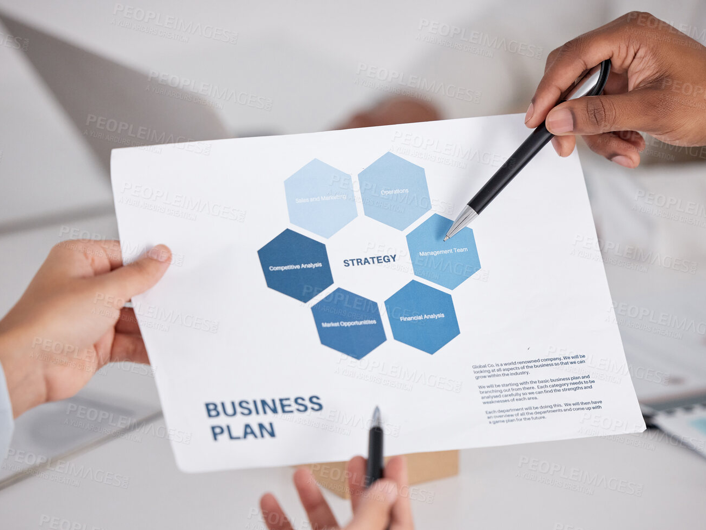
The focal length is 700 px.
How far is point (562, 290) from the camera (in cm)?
43.1
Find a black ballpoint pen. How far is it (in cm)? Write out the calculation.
Pixel: (527, 150)
Edges: (444, 238), (609, 61)
Span in the image = √((609 - 444)² + (238 - 61)²) = 242 px
Physical span ≈ 14.7 cm
Depth = focal length · physical span / span in the image = 700 · 14.7 / 242 = 42.5 cm
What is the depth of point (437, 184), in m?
0.44
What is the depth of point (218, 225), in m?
0.43
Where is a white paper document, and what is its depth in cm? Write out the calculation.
Pixel: (369, 296)
Edges: (124, 259), (614, 323)
Span in the image = √((614 - 124)² + (323 - 259)²) = 494 px
Physical span ≈ 30.4 cm
Depth = focal length · physical span / span in the image = 700 · 30.4 / 494 = 43.1 cm
